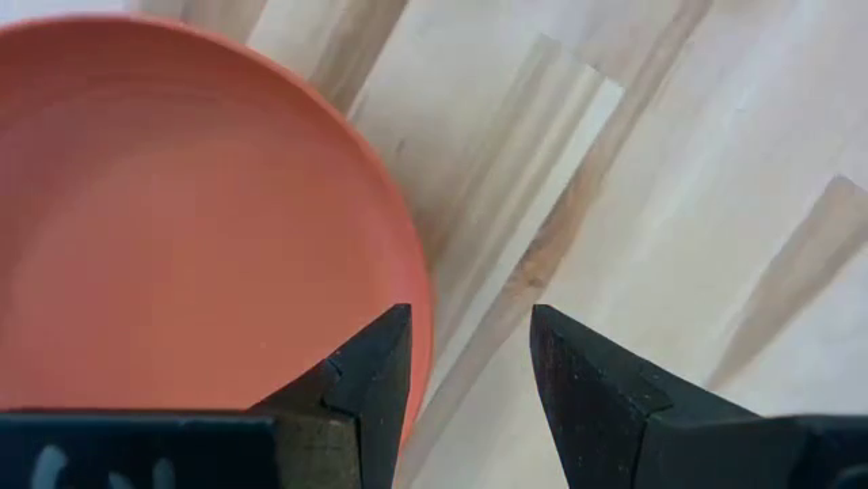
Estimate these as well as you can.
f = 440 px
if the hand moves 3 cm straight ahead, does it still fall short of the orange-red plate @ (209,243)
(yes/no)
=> Yes
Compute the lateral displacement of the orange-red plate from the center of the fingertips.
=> Left: 9.8 cm
